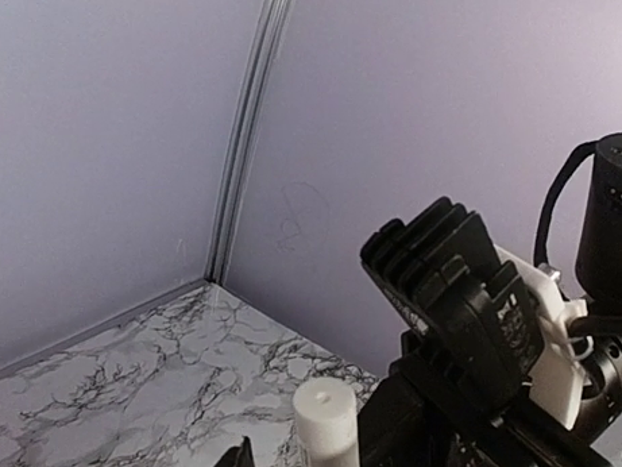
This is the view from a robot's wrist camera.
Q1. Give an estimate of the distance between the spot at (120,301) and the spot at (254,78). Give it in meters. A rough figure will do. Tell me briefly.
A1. Just about 0.45 m.

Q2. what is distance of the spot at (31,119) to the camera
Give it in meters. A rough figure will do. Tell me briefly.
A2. 0.47 m or so.

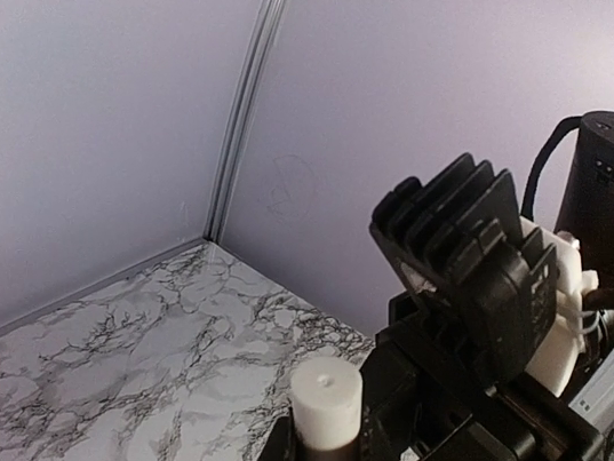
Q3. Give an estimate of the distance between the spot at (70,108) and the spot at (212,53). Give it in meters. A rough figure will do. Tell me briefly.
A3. Just about 0.28 m.

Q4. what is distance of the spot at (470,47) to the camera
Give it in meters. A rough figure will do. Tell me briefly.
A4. 0.54 m or so.

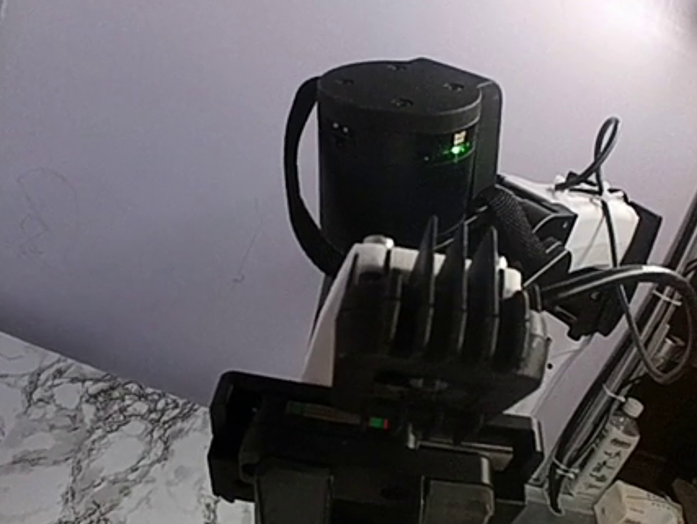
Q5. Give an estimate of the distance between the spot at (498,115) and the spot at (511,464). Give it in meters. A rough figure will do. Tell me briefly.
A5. Just about 0.13 m.

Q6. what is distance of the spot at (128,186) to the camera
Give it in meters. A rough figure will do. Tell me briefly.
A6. 0.68 m or so.

